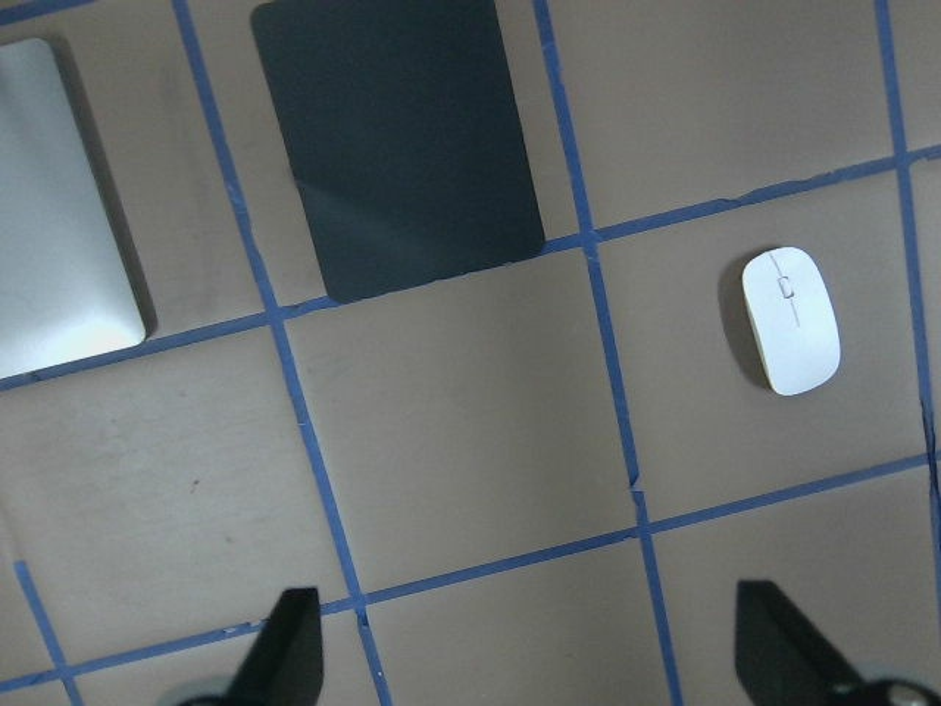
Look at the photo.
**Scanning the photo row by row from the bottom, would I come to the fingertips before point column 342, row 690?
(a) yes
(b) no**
b

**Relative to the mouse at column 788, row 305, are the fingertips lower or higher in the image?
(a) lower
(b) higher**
a

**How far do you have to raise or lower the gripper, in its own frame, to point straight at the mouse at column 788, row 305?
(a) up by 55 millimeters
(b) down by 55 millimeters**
a

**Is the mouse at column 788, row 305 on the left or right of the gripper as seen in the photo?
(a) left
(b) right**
b

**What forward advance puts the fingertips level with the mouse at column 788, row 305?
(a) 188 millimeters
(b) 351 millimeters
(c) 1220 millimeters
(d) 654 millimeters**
b

